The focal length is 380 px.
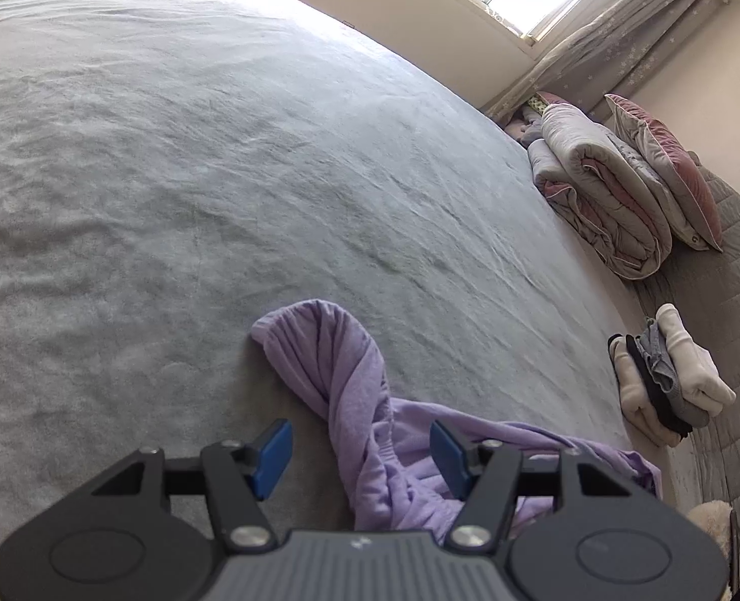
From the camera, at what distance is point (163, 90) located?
306mm

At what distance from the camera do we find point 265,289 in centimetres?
23.6

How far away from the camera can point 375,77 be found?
30.18 inches

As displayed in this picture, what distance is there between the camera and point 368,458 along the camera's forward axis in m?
0.162

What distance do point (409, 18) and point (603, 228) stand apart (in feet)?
6.067

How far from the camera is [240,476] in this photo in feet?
0.258

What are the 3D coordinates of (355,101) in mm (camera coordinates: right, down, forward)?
(-23, -333, 568)

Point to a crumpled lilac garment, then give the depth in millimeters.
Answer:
(334, 366), 187 millimeters

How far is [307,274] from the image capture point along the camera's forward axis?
0.868 ft

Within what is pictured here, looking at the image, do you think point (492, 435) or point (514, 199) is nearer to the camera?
point (492, 435)

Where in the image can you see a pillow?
(668, 168)

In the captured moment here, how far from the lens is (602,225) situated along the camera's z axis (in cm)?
97.2

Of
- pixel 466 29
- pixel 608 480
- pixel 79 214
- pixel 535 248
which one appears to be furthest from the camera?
pixel 466 29

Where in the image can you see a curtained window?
(531, 2)

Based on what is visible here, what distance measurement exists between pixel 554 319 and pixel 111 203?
52.5 centimetres

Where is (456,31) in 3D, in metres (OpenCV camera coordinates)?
(0.548, -1.711, 1.886)

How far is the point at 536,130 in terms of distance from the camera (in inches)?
60.11

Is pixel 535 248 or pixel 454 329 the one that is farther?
pixel 535 248

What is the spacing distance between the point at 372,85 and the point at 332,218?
53.9 centimetres

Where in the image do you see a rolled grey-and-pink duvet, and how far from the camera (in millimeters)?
(602, 194), 912 millimeters

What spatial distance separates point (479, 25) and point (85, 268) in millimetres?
2545

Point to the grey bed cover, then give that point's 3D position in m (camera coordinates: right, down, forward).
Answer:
[189, 158], at (-0.146, -0.120, 0.269)
